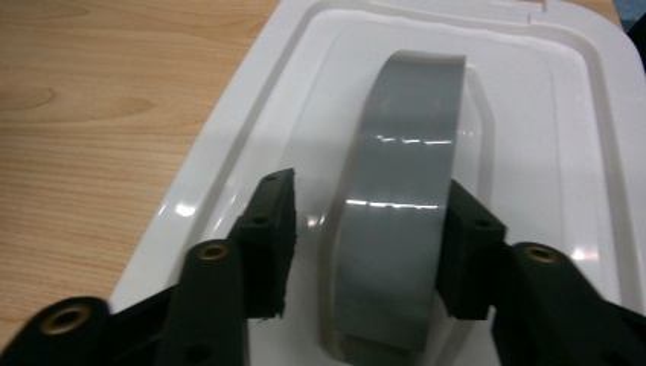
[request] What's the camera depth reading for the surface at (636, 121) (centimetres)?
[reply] 14 centimeters
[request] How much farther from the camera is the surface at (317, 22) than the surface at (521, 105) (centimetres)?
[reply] 3 centimeters
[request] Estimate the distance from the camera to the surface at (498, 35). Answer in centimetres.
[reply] 17 centimeters
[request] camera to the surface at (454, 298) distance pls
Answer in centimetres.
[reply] 7 centimeters
